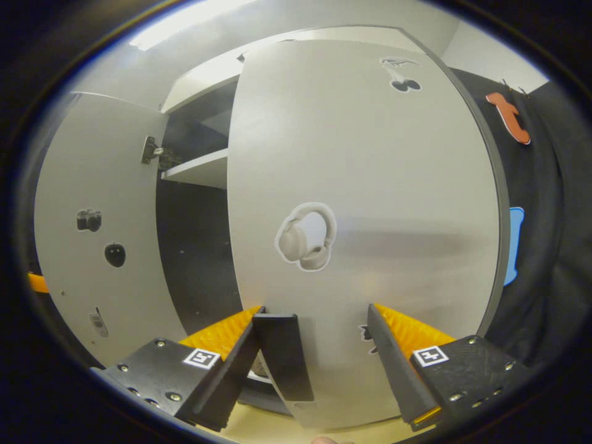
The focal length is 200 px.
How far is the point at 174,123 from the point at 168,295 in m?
0.382

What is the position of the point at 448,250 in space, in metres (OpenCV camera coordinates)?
(0.122, 0.025, 0.125)

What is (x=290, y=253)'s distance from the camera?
152 millimetres

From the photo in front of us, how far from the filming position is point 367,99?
142mm

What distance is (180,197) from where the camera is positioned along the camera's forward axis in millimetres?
354

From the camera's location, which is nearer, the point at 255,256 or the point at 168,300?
the point at 255,256

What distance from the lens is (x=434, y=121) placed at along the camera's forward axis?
0.422ft

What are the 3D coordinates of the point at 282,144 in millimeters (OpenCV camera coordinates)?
(-12, -73, 155)

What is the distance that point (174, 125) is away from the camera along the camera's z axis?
31.7 cm

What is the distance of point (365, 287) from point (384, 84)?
21.7cm

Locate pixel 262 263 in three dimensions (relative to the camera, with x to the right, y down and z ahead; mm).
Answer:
(-27, 37, 156)

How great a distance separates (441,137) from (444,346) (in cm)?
18.1

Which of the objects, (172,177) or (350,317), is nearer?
(350,317)

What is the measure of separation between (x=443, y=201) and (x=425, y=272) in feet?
0.222

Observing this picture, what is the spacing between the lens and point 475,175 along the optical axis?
12.0 cm

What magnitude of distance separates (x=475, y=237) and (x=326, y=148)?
0.508ft

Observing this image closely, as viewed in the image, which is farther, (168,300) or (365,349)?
(168,300)

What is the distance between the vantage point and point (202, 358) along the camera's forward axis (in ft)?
0.213

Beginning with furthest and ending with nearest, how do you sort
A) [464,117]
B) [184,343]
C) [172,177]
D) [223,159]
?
[172,177] → [223,159] → [464,117] → [184,343]

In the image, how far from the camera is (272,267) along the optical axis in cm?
15.4

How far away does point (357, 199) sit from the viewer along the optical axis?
0.142 metres

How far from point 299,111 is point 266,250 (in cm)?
14.0

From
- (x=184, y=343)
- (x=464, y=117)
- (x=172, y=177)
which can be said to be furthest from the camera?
(x=172, y=177)
